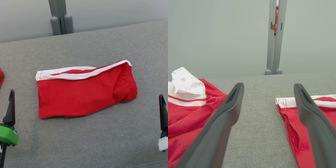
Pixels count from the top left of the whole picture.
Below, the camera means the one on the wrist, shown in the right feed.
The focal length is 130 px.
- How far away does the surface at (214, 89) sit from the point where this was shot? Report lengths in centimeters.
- 34.1 cm
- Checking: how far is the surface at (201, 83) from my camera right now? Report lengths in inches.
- 11.3 in
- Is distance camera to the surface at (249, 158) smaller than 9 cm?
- No
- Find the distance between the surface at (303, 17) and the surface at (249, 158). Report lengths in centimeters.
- 66.2 cm
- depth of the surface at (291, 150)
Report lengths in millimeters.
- 206 mm
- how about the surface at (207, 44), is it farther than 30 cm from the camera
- Yes
